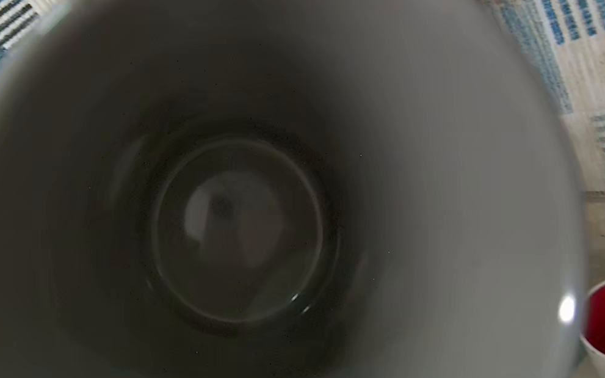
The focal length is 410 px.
Is point (572,28) more distant from the camera than 30 centimetres? True or false?
true
Range to point (604,140)?
53.8 centimetres
Tell me if point (540,29) is nearer to the camera than 100 centimetres. True or false?
true
point (576,47) further than 20 centimetres from cam
True or false?
true
